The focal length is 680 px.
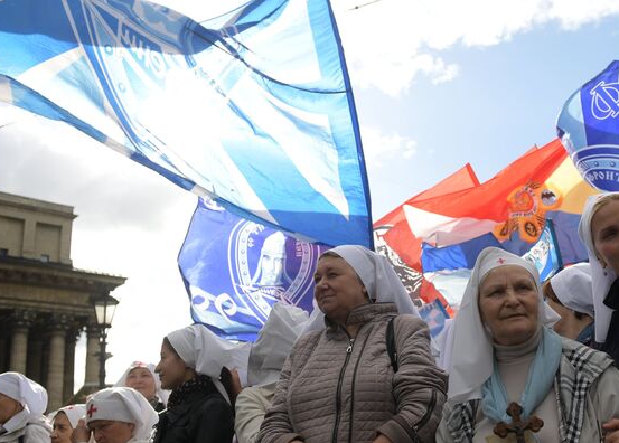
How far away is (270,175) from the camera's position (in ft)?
16.1

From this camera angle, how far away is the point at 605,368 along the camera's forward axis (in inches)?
89.5

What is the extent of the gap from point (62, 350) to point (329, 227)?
3788 centimetres

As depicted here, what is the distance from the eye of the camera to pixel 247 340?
21.6 ft

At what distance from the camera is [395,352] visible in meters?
2.90

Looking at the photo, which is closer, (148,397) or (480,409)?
(480,409)

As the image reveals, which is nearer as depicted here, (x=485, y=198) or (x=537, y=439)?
(x=537, y=439)

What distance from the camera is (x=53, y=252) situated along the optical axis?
1728 inches

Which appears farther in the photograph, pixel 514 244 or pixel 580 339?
pixel 514 244

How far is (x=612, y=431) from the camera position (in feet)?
7.01

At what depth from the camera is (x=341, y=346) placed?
3110 millimetres

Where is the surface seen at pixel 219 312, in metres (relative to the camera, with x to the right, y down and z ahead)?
(-0.87, 0.89, 6.69)

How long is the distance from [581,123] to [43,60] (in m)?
5.13

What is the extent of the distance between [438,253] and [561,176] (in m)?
2.14

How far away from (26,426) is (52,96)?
259 centimetres

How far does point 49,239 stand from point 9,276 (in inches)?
327

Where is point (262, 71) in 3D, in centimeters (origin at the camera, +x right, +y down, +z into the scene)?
(-36, -117, 539)

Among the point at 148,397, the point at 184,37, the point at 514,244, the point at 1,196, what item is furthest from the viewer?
the point at 1,196

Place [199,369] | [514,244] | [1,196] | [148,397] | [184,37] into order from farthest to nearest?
[1,196], [514,244], [148,397], [184,37], [199,369]

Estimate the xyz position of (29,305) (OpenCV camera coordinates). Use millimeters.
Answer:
(-14910, 4536, 37168)

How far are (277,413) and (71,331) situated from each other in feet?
128

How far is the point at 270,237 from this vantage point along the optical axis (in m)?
7.03

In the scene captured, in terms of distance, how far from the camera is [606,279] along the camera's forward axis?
2.64 metres
